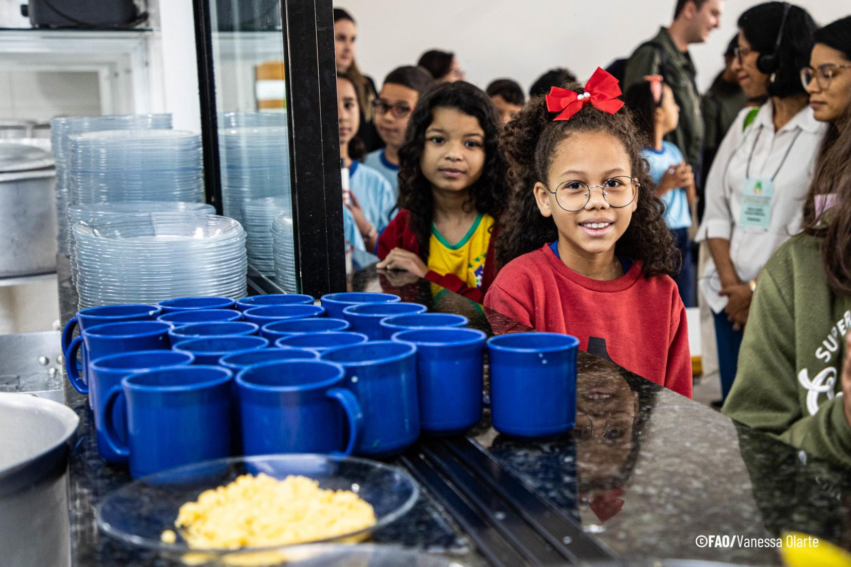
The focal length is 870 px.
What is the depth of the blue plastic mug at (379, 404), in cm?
91.7
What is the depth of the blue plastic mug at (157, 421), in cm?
87.7
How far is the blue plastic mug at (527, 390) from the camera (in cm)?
97.1
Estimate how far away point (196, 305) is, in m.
1.324
